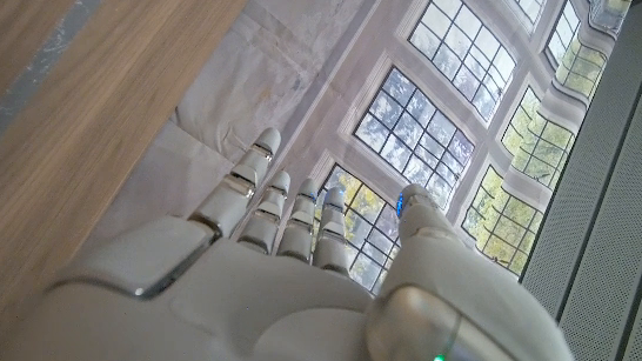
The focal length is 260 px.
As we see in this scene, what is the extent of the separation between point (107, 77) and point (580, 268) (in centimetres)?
165.6

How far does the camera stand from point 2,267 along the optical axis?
25.6cm

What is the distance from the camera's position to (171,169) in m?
0.438

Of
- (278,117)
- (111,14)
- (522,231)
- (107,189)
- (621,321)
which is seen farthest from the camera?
(621,321)

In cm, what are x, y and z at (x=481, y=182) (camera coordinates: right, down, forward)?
(37.7, 0.7, 63.4)

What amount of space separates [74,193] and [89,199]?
0.133ft

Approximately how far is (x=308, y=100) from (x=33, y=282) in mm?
476

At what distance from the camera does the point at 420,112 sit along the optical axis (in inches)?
22.58

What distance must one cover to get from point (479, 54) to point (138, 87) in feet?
2.241

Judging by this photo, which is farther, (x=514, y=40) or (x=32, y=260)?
(x=514, y=40)

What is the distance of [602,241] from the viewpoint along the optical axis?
1.143 metres

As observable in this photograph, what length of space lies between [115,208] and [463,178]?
2.270 ft

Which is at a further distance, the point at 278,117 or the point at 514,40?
the point at 514,40

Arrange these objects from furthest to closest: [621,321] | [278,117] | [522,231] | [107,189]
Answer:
[621,321], [522,231], [278,117], [107,189]

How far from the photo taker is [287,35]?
51.2 cm

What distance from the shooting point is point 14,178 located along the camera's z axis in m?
0.219

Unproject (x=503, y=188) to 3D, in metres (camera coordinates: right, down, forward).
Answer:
(0.468, 0.021, 0.692)

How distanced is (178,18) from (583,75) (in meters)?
1.016

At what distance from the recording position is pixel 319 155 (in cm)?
50.4

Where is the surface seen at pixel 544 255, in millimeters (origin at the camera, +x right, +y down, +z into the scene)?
(994, 313, 1193)

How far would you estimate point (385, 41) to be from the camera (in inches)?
21.95

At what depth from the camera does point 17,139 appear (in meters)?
0.204
